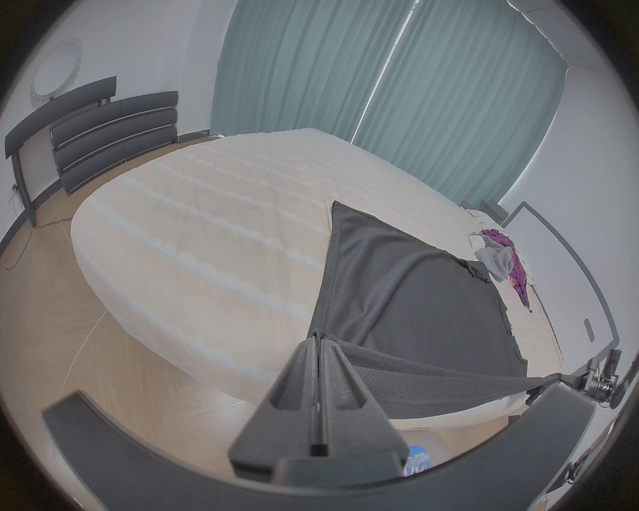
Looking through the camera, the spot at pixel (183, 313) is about 5.6 inches away.
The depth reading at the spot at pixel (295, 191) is 13.9 inches.
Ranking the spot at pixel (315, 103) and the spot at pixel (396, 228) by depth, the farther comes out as the spot at pixel (315, 103).
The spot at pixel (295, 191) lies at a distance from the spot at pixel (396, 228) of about 9.6 inches.
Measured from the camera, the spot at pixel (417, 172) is 55.0 inches away.
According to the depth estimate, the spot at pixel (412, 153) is 51.3 inches from the camera.
